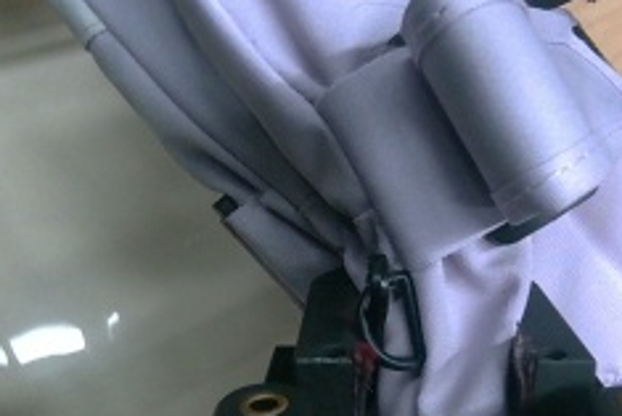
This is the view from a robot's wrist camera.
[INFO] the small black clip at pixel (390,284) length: 18 mm
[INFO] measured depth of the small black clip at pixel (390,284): 88 mm
